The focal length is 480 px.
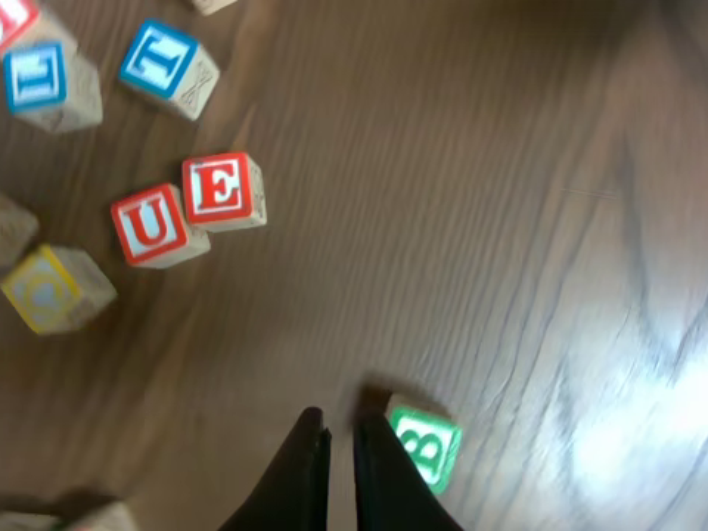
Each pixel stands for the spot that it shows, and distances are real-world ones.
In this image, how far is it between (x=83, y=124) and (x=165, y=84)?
63 millimetres

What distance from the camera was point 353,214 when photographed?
239 millimetres

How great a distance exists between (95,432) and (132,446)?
0.068 feet

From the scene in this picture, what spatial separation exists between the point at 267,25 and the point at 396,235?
0.128 meters

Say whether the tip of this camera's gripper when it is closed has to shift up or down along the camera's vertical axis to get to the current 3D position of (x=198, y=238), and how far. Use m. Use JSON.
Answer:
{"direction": "up", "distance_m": 0.047}

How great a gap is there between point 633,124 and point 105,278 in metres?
0.273

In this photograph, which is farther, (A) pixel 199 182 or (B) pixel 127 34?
(B) pixel 127 34

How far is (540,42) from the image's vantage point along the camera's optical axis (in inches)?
9.45

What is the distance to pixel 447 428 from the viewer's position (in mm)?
208

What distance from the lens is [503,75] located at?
0.240 m

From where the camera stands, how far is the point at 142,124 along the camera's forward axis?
247 millimetres

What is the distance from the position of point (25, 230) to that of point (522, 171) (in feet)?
0.830

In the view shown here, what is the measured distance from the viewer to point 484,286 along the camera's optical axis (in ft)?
0.766

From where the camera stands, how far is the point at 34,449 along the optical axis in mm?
238

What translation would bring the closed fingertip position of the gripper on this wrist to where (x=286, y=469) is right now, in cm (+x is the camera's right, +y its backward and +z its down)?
(-0.5, 2.5, -0.4)

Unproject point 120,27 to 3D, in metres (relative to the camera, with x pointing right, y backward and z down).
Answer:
(-0.126, -0.251, -0.128)

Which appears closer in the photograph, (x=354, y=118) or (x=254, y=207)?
(x=254, y=207)

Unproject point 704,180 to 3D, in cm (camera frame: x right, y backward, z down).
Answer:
(16.6, -23.2, -4.0)

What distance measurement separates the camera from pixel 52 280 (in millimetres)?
211

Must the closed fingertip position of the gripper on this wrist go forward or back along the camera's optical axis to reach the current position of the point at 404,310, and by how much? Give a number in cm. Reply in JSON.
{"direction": "forward", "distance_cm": 13.9}

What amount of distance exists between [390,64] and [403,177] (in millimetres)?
59

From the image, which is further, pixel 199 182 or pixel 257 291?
pixel 257 291

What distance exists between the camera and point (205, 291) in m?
0.239

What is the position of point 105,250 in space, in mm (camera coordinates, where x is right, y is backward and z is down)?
(-129, -243, -8)

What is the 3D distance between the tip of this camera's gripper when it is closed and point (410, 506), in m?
0.036
